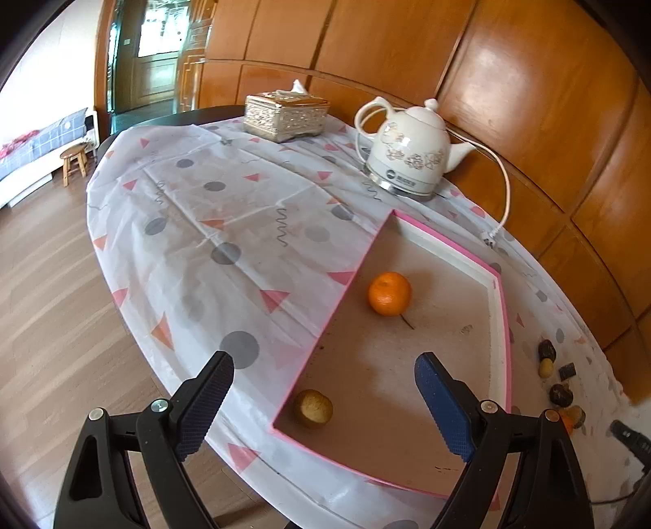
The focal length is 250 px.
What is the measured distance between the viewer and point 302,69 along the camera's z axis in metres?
0.547

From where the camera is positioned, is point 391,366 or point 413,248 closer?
point 391,366

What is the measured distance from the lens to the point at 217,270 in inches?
8.51

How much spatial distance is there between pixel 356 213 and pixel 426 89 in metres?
0.395

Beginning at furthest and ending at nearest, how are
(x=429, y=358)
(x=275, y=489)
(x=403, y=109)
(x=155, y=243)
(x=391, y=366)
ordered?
(x=403, y=109)
(x=155, y=243)
(x=391, y=366)
(x=275, y=489)
(x=429, y=358)

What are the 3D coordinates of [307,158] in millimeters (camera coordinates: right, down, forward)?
(-29, -230, 420)

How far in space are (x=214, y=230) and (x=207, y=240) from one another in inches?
0.70

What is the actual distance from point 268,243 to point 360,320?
0.124m

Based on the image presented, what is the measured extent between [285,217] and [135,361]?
66.6 centimetres

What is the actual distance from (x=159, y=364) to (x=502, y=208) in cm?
63.8

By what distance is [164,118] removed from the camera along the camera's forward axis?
47.0 cm

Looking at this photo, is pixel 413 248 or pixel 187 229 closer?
pixel 187 229

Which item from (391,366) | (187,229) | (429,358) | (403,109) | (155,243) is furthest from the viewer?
(403,109)

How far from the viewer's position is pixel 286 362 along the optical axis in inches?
7.10

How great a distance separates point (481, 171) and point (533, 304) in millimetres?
298

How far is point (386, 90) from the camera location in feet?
1.508

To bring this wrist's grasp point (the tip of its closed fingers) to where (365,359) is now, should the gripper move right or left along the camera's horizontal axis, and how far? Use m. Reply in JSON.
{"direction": "right", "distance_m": 0.035}

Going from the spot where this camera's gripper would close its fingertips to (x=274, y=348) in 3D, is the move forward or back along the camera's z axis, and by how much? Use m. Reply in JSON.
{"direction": "forward", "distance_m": 0.054}

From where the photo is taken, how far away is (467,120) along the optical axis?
1.260 ft

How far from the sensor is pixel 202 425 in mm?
71

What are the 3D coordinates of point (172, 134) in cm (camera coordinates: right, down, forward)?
(-32.7, -32.2, 39.7)

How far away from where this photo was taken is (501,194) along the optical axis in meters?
0.416

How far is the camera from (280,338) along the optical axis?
7.52 inches

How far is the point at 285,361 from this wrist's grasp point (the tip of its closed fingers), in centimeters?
6.2

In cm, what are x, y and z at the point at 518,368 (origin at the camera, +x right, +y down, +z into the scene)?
(25.1, 10.9, 23.6)

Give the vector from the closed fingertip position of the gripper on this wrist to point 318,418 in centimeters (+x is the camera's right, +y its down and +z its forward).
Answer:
(-0.3, 4.8, 0.8)

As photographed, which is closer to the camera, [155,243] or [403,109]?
[155,243]
